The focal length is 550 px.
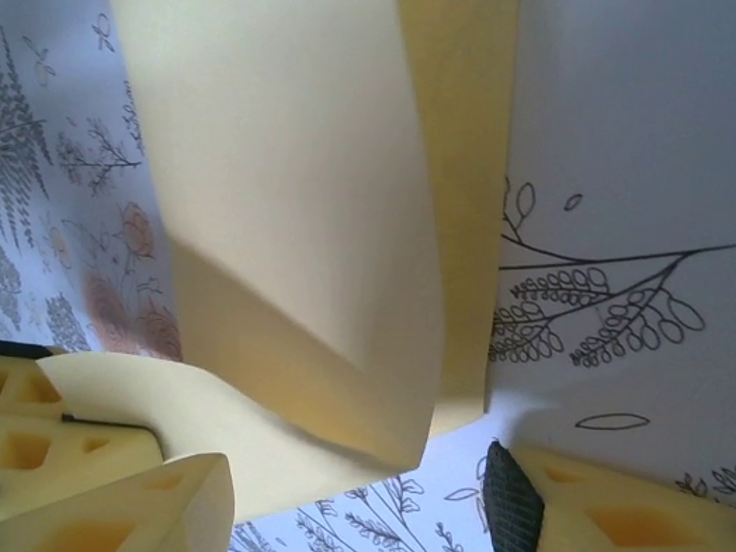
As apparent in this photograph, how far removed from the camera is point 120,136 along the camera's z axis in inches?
6.02

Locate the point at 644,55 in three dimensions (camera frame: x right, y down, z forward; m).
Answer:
(0.032, -0.026, 0.063)

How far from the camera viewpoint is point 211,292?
0.461 feet

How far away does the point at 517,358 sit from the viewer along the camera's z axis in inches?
3.49

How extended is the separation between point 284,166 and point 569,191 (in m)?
0.06

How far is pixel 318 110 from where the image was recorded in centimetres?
9.7

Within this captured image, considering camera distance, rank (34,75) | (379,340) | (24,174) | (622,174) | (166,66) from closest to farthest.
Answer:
(622,174)
(379,340)
(166,66)
(34,75)
(24,174)

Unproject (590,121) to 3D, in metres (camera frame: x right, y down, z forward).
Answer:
(0.028, -0.020, 0.069)

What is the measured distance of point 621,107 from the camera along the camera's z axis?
0.219ft

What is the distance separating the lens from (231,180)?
0.12m

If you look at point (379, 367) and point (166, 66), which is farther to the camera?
point (166, 66)

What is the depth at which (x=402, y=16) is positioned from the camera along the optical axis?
3.21 inches

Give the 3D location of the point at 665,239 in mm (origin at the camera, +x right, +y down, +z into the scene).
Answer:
(37, -5, 68)

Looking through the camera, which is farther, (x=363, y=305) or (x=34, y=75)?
(x=34, y=75)

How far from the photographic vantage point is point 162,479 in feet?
0.26

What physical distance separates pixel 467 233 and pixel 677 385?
0.04m

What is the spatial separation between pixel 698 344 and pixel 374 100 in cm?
5.9

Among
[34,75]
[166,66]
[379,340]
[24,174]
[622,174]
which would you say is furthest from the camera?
[24,174]

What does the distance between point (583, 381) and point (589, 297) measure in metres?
0.01

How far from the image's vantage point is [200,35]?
4.42 inches

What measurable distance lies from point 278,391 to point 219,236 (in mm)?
39

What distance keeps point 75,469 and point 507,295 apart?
100mm
